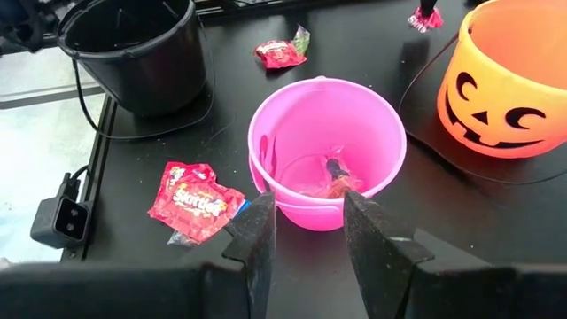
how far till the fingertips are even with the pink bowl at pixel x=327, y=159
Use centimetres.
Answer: 25.6 cm
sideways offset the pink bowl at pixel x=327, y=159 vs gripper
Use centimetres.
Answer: 4.6 cm right
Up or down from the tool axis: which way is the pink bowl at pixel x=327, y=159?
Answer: down
